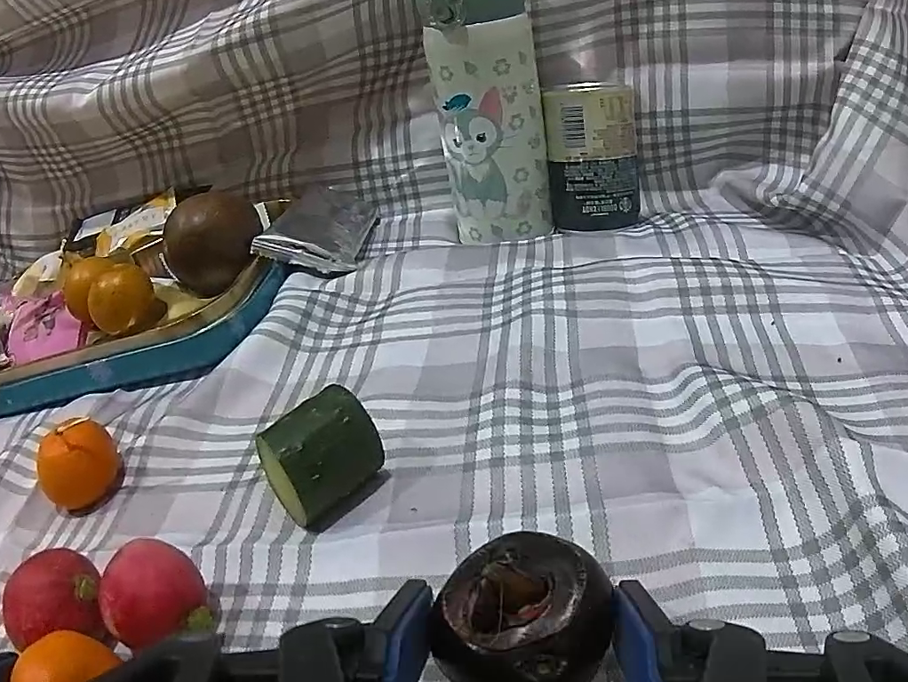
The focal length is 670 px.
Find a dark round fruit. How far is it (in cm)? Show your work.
Position in the image: (522, 618)
Edge pixels: (447, 581), (602, 658)
Span in pixels = √((602 - 447)² + (658 - 581)²) = 173 px
True span ≈ 3.5 cm
Distance = focal length · true span / span in pixels = 670 · 3.5 / 173 = 13.6 cm
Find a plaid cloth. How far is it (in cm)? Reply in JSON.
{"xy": [893, 373], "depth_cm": 24.9}
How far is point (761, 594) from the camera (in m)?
0.180
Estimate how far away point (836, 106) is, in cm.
32.1
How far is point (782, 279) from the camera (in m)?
0.313
